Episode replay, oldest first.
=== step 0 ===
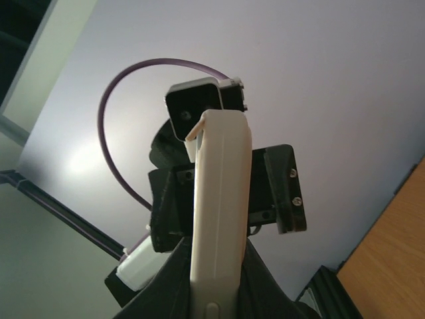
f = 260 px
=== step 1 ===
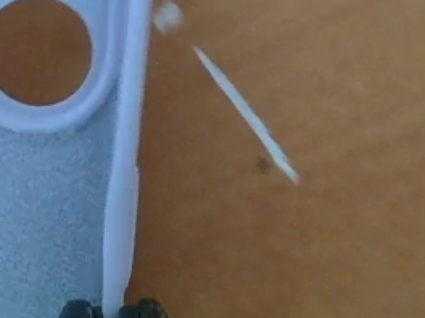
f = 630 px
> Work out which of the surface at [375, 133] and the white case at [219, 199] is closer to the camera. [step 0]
white case at [219, 199]
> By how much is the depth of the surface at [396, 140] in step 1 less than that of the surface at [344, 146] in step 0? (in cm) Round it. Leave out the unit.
56
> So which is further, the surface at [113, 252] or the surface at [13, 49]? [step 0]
surface at [13, 49]
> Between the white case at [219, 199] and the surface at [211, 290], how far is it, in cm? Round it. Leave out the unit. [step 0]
2
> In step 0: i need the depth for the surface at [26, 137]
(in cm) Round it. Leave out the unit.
94
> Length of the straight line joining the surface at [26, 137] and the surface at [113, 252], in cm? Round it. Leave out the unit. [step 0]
57
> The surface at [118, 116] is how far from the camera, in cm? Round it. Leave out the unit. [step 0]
74
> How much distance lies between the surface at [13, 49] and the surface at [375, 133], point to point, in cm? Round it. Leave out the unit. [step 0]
260
